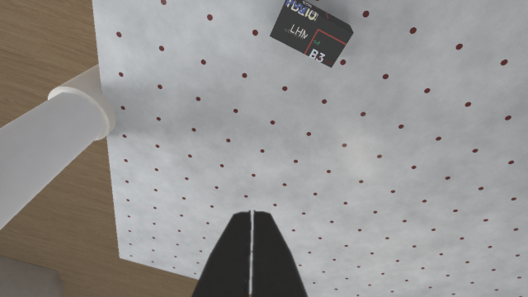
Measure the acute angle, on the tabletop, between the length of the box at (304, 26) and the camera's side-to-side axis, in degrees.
about 24°
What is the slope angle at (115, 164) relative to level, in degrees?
about 0°
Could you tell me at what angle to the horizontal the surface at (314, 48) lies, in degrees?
about 0°
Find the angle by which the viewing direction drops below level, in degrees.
about 52°
